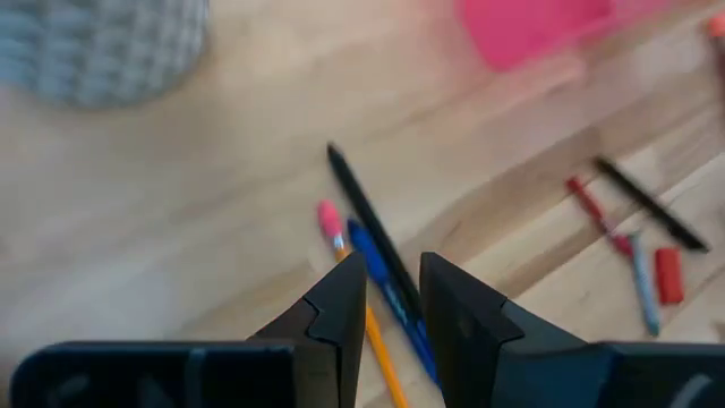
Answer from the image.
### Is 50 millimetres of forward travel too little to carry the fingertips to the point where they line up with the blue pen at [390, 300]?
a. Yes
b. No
a. Yes

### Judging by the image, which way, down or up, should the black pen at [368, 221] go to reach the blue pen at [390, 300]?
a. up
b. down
b. down

